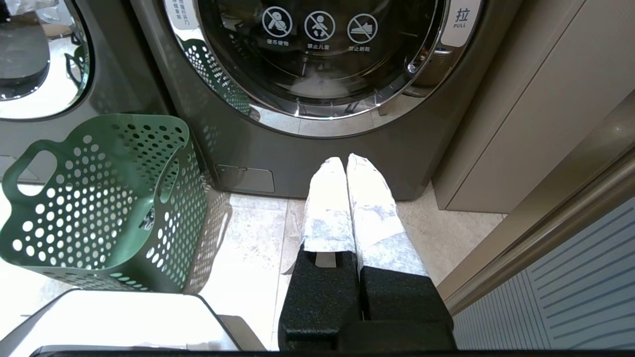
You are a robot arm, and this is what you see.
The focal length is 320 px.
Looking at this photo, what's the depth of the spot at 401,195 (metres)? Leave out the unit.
0.979
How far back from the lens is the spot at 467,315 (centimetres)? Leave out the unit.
46.1
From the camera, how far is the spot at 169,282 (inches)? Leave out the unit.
28.4
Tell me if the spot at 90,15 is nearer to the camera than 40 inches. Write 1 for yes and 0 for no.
1
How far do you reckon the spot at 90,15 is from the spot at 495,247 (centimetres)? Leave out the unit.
81.4
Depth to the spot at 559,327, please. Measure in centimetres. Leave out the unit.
30.8
